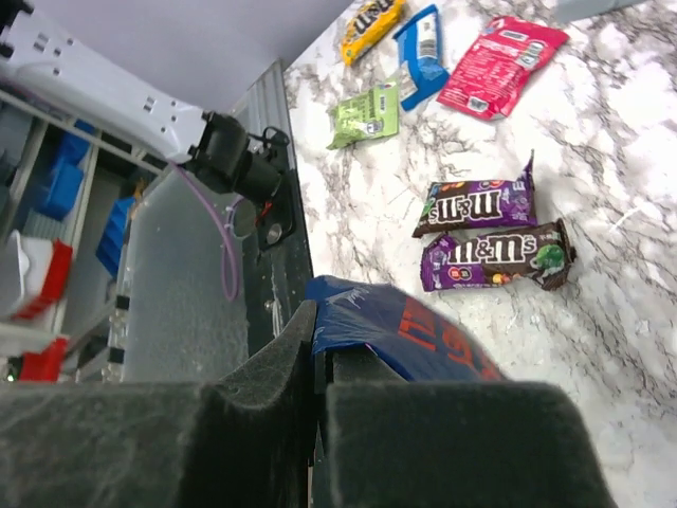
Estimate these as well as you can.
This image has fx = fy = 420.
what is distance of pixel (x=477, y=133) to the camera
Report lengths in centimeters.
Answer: 41.2 cm.
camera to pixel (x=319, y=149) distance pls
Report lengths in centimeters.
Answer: 58.5 cm.
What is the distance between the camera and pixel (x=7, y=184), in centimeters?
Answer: 204.9 cm.
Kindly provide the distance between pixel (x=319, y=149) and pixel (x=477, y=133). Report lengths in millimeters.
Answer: 241 mm.
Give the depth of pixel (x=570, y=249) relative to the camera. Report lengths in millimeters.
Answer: 304 mm.
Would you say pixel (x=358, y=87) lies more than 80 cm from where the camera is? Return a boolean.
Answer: False
